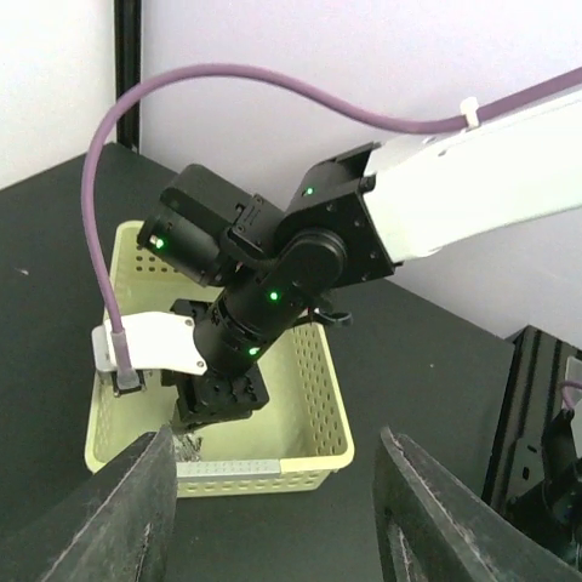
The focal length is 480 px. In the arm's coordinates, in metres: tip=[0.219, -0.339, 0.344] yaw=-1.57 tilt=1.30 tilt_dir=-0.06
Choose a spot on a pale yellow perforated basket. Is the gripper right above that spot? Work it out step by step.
Pale yellow perforated basket: pixel (294, 441)
Spot straight below the gripper: below the picture
Offset right in the picture ≈ 0.089 m
Offset up in the picture ≈ 0.207 m
Picture right, in the arm's axes = (cos(yaw), sin(yaw)) = (cos(-1.57), sin(-1.57)) = (0.001, -1.000)
Picture up, in the arm's axes = (-sin(yaw), cos(yaw)) = (1.000, 0.001)
Move = offset right * picture right + offset up * picture up = 0.089 * (0.001, -1.000) + 0.207 * (1.000, 0.001) = (0.207, -0.089) m
Goal = tip + move = (0.219, -0.339) + (0.207, -0.089) = (0.426, -0.428) m
Distance to move = sqrt(0.207^2 + (-0.089)^2) = 0.225 m
Lined up (within 0.02 m)? 0.225 >= 0.02, so no
